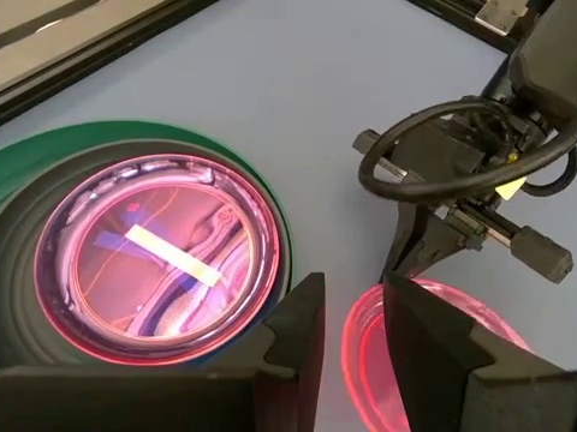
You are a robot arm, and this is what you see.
depth from camera for point (117, 327)
(Unit: cm) Digits only.
24.4
Quick check: how far is point (338, 216) from point (53, 177) (cm)? Digits only.
21.8
Point (367, 231) closer than 20 cm to the lens?
No
Quick one: point (487, 143) or point (373, 244), which is farther out from the camera?
point (373, 244)
What's the range from the camera to point (53, 177) (cm)? Digits only.
27.5
Estimate the distance that separates point (117, 327) and point (487, 143). (Unit: cm) Digits only.
24.5
Can you tell me which is farther away, point (338, 216) or point (241, 63)?
point (241, 63)
